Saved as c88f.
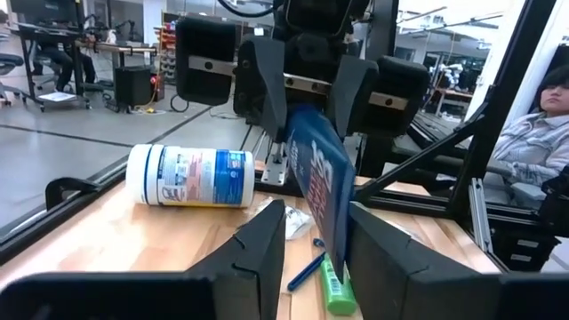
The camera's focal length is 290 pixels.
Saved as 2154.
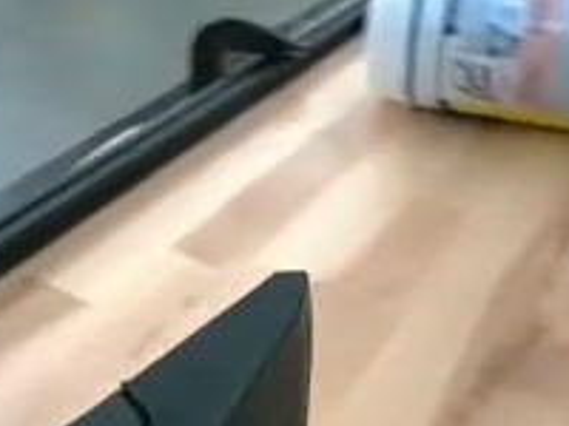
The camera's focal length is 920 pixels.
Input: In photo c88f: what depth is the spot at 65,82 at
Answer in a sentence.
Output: The depth is 3.713 m.
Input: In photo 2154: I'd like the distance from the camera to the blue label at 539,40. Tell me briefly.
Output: Close to 0.540 m.
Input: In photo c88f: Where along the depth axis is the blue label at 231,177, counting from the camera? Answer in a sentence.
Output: I'd say 0.501 m.
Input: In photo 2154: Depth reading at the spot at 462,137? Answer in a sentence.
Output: I'd say 0.585 m.
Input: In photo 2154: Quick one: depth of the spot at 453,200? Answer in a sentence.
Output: The camera is 0.525 m from the spot at 453,200.
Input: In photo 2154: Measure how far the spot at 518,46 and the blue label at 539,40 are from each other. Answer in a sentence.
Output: They're about 0.012 m apart.
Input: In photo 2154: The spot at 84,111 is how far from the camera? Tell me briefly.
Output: Close to 2.404 m.
